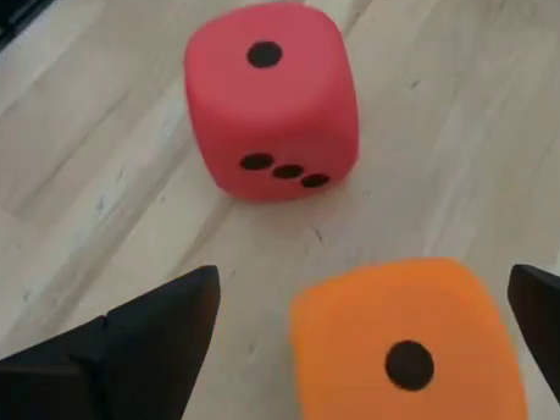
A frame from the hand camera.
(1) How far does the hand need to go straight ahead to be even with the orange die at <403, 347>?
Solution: 18 mm
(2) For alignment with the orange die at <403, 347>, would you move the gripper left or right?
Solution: Right
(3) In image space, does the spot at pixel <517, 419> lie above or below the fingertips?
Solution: Below
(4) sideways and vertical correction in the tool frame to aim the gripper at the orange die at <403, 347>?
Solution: Right: 17 mm, down: 36 mm
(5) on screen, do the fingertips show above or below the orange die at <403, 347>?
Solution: Above
